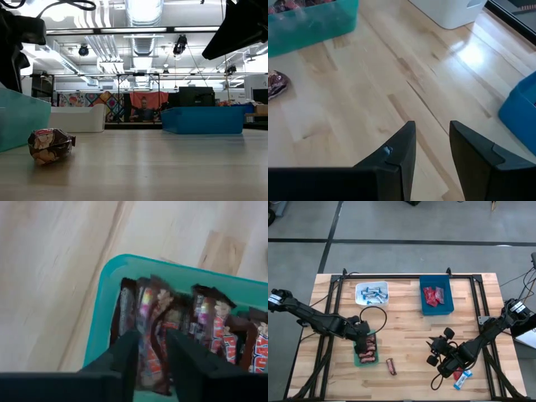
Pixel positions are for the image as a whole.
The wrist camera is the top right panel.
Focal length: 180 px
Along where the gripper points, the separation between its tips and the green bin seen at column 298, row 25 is 19.1 cm.
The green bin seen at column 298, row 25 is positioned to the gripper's left.
